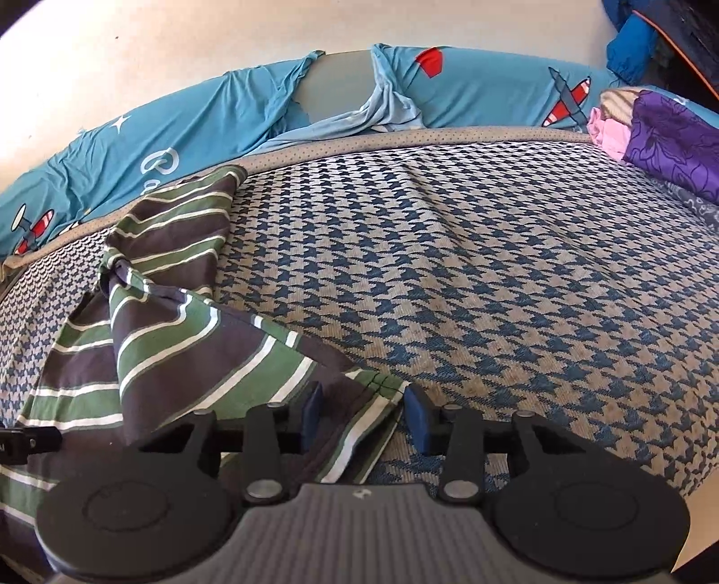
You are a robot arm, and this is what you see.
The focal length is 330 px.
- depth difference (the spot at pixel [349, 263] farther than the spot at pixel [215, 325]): 5.8 cm
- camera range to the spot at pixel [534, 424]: 7.8 cm
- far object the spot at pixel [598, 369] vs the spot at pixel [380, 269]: The spot at pixel [380, 269]
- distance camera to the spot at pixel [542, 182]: 34.6 cm
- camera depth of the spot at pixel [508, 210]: 30.9 cm
